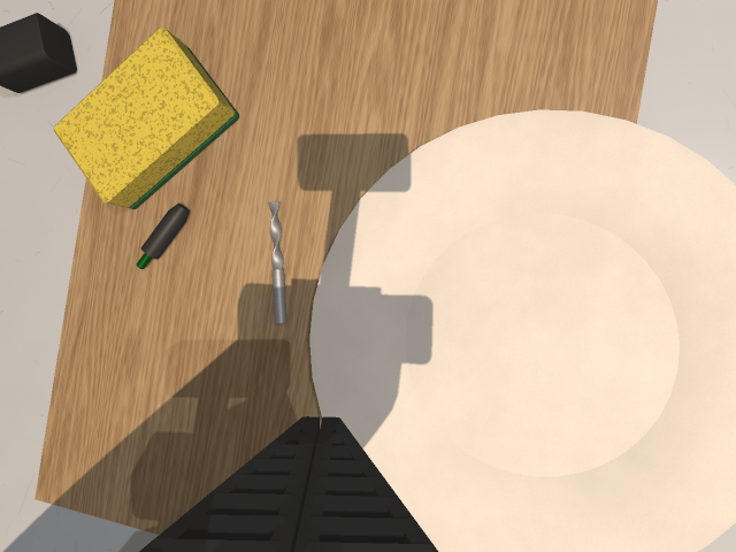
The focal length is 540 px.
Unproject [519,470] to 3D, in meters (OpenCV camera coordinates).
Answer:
(0.080, 0.104, 0.289)

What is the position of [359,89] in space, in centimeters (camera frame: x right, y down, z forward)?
(-0.5, -10.8, 31.4)

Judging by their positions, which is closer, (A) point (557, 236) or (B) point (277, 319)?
(A) point (557, 236)

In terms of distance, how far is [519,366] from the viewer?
0.290 m

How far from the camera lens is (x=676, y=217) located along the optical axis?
270mm

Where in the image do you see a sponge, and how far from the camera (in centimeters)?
(145, 121), 30.7 centimeters

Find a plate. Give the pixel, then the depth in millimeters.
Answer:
[541,337], 288 millimeters

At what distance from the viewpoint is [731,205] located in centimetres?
26.2

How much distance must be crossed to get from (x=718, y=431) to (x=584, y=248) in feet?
0.355

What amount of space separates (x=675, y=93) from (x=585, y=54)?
0.164 feet

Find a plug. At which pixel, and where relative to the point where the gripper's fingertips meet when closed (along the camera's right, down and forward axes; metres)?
(163, 235), offset (-0.110, -0.064, 0.184)

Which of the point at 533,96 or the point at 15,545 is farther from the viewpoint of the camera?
the point at 15,545

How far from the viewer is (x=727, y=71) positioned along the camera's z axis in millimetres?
278

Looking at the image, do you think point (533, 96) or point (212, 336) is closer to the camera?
point (533, 96)

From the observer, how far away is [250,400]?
323 mm

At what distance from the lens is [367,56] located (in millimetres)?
314

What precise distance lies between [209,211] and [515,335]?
0.193m

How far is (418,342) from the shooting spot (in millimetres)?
301

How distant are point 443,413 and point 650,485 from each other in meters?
0.107

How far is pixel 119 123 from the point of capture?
1.019ft
